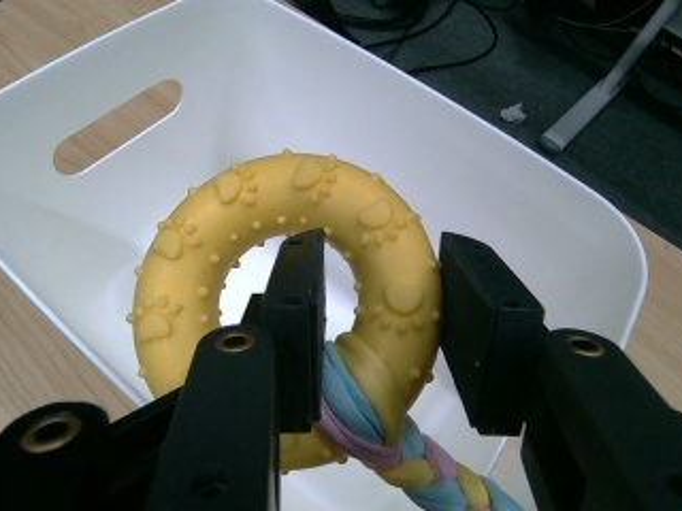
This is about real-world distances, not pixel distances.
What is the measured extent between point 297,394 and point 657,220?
1.459 metres

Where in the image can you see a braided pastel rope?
[395, 437]

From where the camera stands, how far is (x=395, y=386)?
90 mm

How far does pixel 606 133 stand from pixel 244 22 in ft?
4.696

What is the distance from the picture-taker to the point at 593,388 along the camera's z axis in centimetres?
6.1

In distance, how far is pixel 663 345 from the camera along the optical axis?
335 mm

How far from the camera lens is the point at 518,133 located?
1338 mm

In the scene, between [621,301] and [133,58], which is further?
[133,58]

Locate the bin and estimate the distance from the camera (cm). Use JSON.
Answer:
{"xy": [406, 118], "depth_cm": 24.1}

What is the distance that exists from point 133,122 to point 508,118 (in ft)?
3.996

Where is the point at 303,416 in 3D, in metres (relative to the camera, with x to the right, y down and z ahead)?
(-0.006, 0.027, 0.077)

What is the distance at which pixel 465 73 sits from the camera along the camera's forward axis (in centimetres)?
144.2

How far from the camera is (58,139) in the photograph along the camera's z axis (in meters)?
0.226

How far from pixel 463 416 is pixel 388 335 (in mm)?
226

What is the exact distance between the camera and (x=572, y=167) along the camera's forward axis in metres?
1.301

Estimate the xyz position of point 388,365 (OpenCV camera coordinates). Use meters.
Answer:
(0.009, 0.021, 0.091)

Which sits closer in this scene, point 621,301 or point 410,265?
point 410,265

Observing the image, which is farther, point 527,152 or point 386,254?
point 527,152

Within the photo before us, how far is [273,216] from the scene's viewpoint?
0.347ft

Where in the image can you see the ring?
(201,256)
